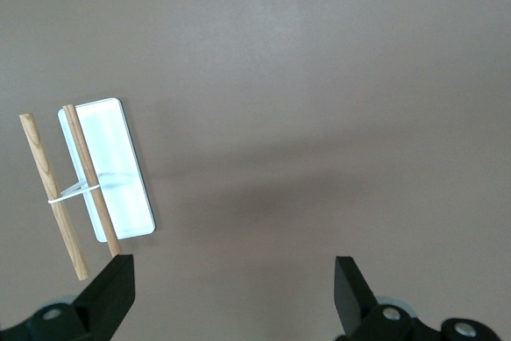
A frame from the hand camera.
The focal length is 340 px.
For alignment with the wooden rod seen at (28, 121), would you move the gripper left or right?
Left.
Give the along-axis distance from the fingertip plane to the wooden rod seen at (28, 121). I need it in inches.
10.7 inches.
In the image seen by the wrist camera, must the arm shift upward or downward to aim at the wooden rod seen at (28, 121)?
Up.
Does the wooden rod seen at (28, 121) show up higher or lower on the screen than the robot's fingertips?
Higher.
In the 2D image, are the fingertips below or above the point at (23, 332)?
Above.
